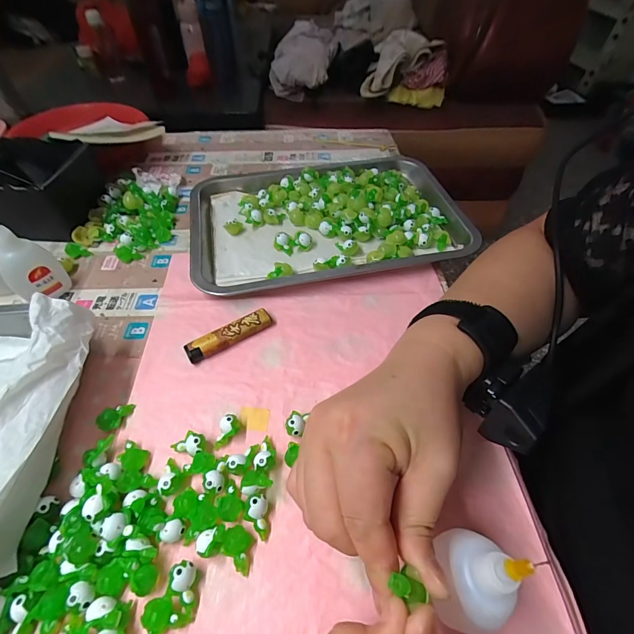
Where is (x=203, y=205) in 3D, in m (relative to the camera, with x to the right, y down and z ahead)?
(-0.140, -0.137, 0.432)

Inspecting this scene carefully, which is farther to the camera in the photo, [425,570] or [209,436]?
[209,436]

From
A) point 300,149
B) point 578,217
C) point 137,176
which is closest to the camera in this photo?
point 578,217

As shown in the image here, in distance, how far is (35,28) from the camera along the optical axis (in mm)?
1570

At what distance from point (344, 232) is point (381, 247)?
1.86 inches

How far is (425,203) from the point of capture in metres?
0.43

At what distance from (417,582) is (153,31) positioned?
122.1cm

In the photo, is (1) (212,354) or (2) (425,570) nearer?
(2) (425,570)

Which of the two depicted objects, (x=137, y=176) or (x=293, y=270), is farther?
(x=137, y=176)

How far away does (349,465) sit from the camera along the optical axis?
15.8cm

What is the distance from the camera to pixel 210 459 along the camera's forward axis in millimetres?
248

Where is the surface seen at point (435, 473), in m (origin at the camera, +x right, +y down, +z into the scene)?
(0.057, 0.075, 0.168)

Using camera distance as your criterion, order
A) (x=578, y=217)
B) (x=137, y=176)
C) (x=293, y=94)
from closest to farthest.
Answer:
(x=578, y=217)
(x=137, y=176)
(x=293, y=94)

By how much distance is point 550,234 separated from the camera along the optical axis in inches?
11.71

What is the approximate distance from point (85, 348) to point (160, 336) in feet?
0.23

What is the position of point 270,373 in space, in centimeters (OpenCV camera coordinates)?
(-4.0, 4.9, 30.3)

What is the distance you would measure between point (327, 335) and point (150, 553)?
8.04 inches

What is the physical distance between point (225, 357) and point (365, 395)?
174 millimetres

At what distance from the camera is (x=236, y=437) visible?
268mm

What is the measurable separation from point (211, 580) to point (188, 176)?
1.514ft

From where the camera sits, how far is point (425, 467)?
6.61 inches

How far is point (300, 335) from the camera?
0.33m

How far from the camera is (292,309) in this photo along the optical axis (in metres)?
0.35
